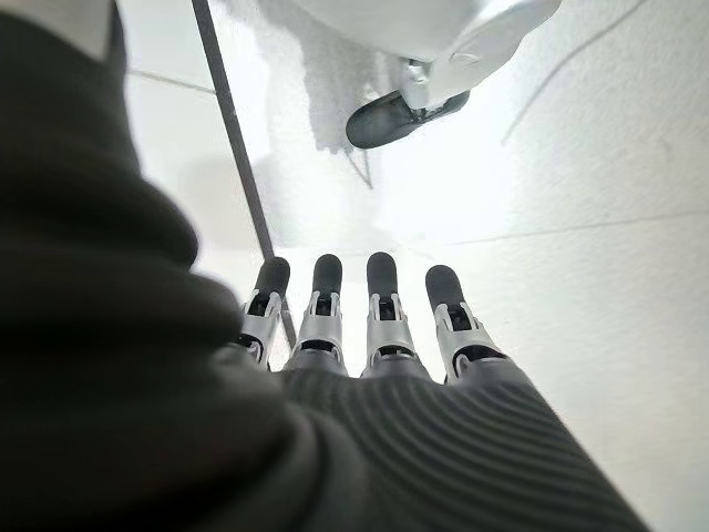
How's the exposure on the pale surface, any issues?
Overexposed, with bright glare

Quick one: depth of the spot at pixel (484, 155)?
49.9 cm

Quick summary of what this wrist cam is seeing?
A robot hand with dark-tipped fingers points over a pale, glossy surface with thin dark lines, with a white and silver part with a dark tip near the top.

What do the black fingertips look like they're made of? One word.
Rubber

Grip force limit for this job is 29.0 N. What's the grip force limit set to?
29.0 N

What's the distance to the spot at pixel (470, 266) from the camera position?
55.8 cm

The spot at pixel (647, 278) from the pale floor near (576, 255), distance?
11.1 cm

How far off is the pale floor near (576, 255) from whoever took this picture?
51.7 cm

